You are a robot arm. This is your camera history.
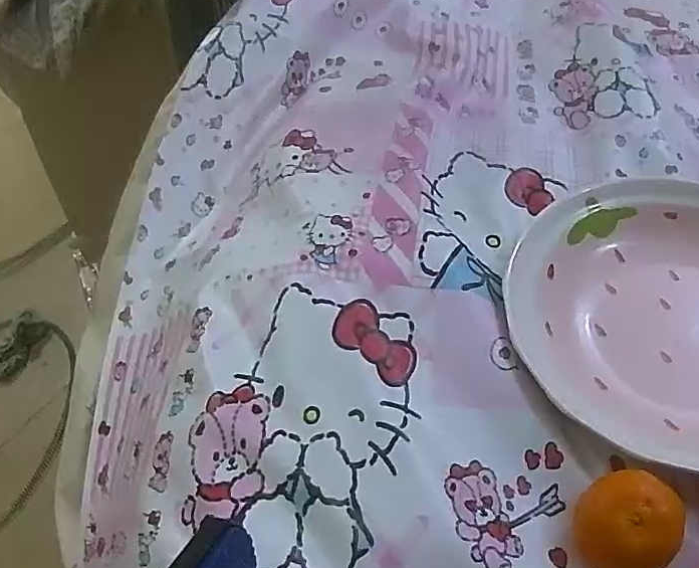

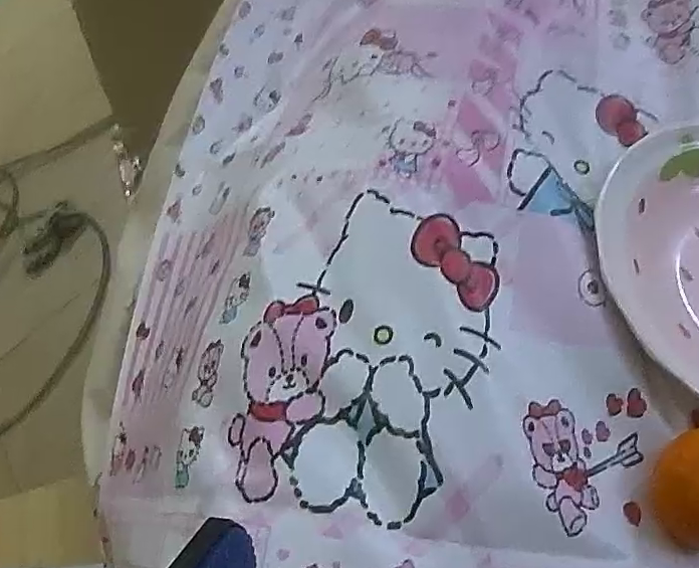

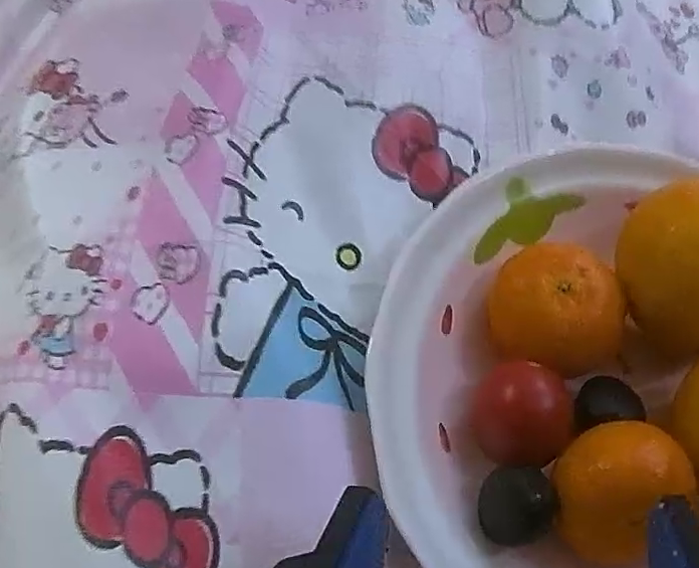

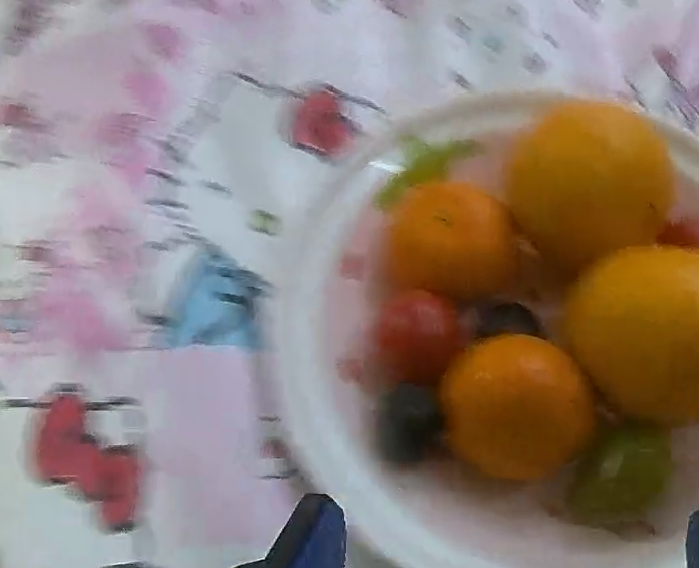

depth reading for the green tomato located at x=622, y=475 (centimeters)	16
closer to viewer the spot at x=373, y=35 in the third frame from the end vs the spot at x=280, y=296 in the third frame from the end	spot at x=280, y=296 in the third frame from the end
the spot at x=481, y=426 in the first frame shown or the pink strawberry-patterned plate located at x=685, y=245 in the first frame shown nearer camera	spot at x=481, y=426 in the first frame shown
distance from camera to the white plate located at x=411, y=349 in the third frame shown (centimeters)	18
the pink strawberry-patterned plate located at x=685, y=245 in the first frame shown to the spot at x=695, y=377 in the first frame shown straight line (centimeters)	9
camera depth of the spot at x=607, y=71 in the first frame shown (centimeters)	43
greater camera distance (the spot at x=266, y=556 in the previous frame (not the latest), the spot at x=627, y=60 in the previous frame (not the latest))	spot at x=627, y=60 in the previous frame (not the latest)
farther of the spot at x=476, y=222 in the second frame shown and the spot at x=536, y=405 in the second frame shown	spot at x=476, y=222 in the second frame shown
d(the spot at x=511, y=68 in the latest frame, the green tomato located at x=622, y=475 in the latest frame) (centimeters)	18
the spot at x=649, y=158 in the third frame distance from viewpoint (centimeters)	21
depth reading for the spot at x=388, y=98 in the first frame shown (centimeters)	43
